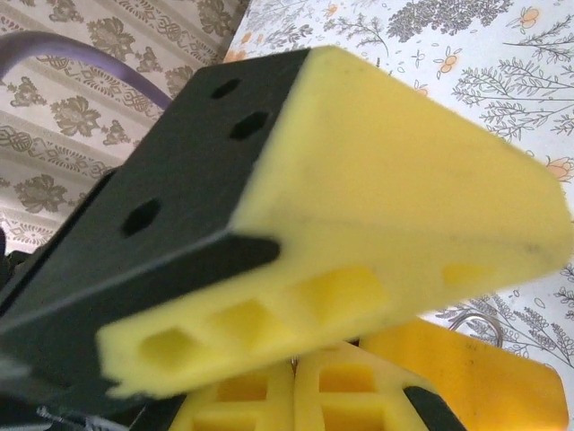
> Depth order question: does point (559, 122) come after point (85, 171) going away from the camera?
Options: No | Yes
No
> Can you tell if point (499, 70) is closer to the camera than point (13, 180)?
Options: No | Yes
Yes
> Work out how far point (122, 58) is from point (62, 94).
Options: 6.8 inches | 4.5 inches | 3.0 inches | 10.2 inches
4.5 inches
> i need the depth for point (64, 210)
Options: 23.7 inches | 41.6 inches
23.7 inches
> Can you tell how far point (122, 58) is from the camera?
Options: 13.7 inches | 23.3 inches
23.3 inches
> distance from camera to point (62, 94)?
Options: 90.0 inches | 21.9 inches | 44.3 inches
21.9 inches
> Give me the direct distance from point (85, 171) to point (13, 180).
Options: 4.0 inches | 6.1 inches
4.0 inches
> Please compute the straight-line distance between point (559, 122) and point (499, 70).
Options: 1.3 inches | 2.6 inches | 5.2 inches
2.6 inches
